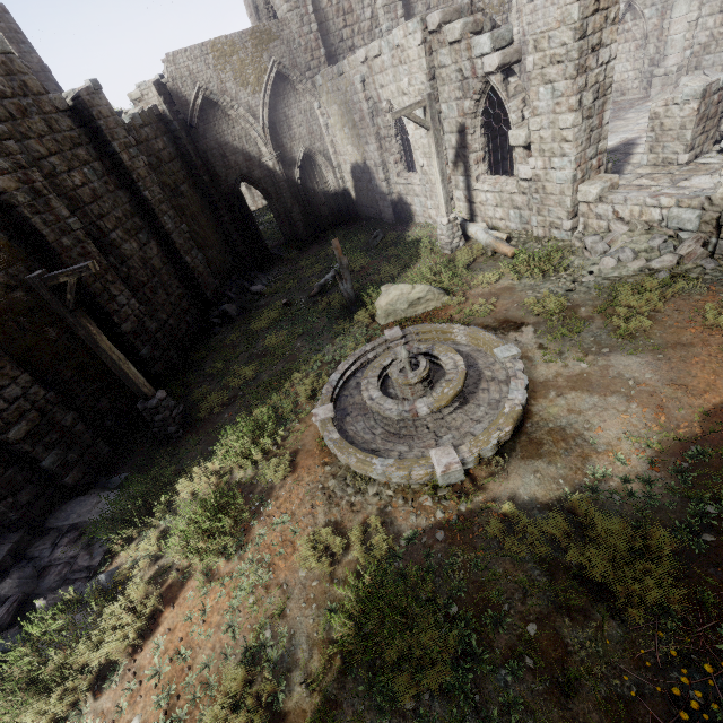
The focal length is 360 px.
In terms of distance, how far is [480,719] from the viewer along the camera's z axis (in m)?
3.75

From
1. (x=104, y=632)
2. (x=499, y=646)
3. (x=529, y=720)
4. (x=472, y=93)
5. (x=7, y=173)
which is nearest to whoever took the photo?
(x=529, y=720)

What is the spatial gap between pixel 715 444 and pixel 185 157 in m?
20.9

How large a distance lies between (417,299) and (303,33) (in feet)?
56.4

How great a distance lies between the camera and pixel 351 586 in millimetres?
4836

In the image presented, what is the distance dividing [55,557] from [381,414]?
7.32 metres

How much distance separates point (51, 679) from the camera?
537cm

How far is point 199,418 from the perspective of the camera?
32.4 ft

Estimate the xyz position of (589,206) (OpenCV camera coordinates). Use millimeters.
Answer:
(6243, -4260, 9914)

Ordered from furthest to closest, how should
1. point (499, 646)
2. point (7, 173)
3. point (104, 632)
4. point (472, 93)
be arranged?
point (472, 93) → point (7, 173) → point (104, 632) → point (499, 646)

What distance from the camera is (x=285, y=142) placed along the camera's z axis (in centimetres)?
1967

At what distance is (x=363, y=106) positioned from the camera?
1600 centimetres

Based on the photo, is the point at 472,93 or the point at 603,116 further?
the point at 472,93

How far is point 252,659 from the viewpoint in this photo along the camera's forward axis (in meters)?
4.82

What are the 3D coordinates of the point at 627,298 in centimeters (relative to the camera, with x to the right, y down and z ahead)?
(542, -128, 737)

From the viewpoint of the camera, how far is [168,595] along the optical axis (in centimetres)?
601

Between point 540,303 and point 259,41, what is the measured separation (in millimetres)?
18718

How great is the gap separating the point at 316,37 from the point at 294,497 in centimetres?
2218

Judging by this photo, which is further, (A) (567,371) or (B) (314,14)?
(B) (314,14)

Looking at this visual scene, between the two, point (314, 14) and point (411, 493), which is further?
point (314, 14)

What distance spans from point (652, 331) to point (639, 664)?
551cm

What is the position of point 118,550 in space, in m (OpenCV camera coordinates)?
(-4.63, 3.60, 6.88)

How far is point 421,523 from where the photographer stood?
5.49m
